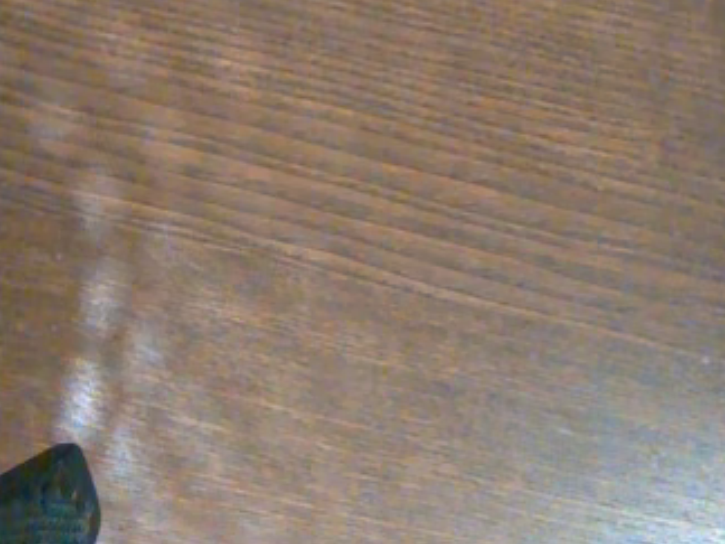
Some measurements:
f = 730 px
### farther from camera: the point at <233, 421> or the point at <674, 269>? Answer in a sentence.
The point at <233, 421> is further away.

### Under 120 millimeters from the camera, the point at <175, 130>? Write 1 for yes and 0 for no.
0

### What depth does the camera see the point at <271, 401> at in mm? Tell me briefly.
Roughly 230 millimeters from the viewpoint.

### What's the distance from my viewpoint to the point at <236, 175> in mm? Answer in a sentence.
The point at <236, 175> sits about 216 millimeters away.

